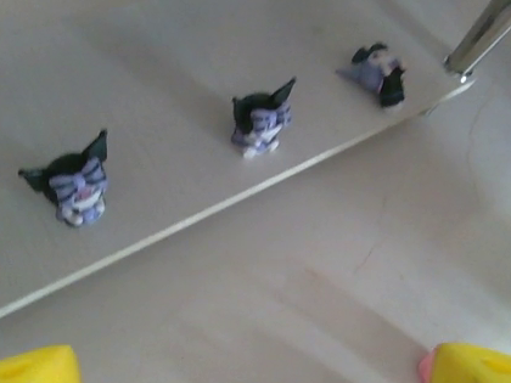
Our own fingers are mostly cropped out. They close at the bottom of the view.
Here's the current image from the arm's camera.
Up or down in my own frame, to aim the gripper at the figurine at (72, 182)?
down
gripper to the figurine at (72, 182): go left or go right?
left
